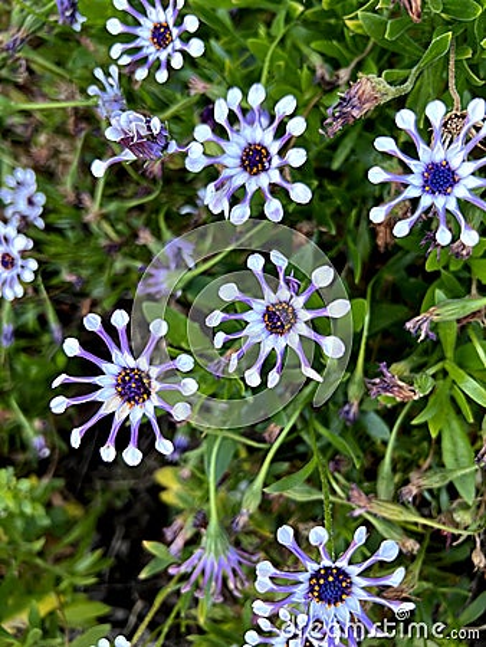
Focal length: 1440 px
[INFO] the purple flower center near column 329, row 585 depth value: 54.1 centimetres
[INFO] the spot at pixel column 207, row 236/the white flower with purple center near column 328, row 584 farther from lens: the spot at pixel column 207, row 236
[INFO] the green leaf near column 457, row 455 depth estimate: 58.9 centimetres
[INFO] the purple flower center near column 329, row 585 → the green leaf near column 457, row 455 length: 8.6 centimetres
